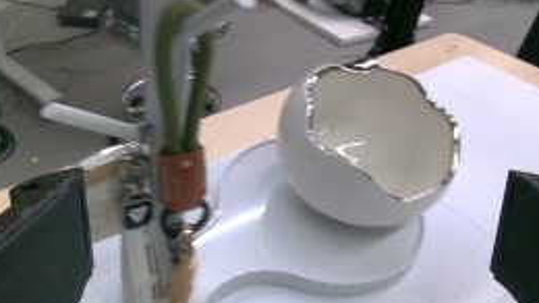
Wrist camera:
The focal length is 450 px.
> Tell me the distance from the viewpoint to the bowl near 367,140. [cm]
39.1 cm
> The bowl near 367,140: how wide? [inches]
4.9 in
